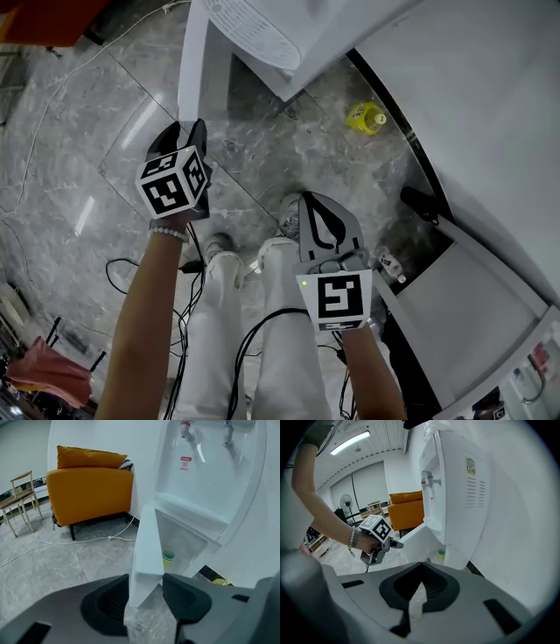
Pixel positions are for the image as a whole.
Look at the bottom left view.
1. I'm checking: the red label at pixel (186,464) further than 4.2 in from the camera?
yes
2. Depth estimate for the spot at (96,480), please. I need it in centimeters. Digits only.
50.4
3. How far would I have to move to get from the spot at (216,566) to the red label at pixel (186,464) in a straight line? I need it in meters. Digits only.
0.602
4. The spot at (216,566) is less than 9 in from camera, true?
no
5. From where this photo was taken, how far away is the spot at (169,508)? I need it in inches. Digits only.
9.1
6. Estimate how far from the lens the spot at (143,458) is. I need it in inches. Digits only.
21.4
